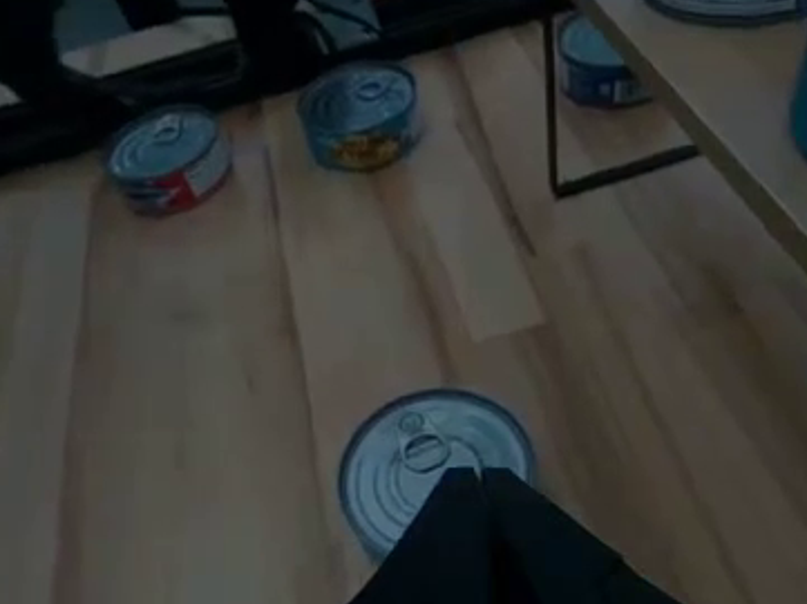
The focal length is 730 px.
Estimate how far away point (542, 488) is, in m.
0.334
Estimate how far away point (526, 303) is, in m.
0.404
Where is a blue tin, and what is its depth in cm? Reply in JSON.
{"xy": [597, 79], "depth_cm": 48.7}
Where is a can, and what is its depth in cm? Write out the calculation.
Pixel: (439, 428)
Opposite edges: (343, 502), (510, 416)
Span in the image = √((510 - 343)² + (502 - 416)²) = 188 px
Real span ≈ 8.3 cm
Distance = focal length × real span / span in the image = 730 × 8.3 / 188 = 32.2 cm
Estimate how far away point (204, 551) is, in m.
0.345
